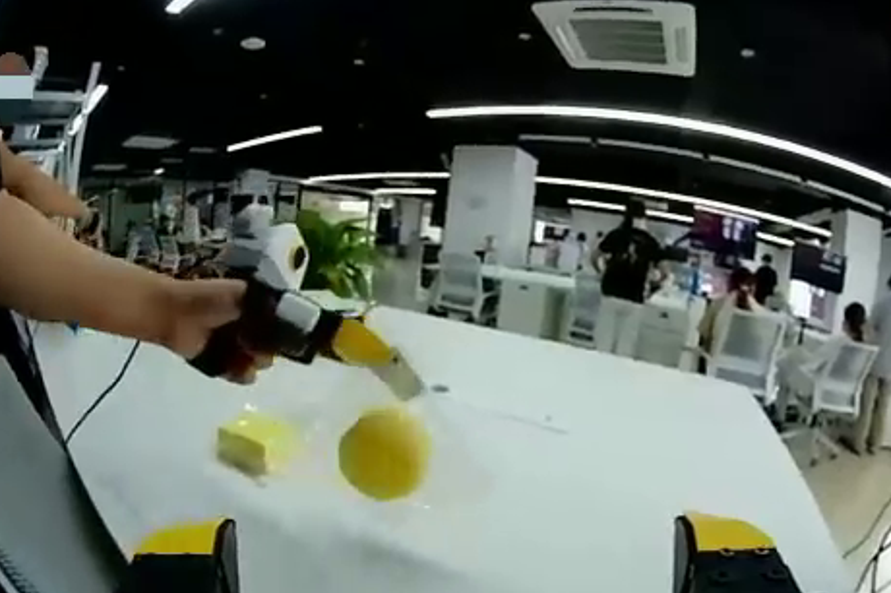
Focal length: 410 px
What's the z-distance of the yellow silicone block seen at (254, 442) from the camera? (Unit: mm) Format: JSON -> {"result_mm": 427}
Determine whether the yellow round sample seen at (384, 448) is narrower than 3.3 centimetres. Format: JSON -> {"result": false}
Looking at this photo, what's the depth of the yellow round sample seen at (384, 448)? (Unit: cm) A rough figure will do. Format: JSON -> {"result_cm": 28}
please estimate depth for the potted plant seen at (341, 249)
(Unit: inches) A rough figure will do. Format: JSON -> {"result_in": 37}
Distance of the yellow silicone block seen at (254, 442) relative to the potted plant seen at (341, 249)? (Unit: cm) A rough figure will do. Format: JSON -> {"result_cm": 63}
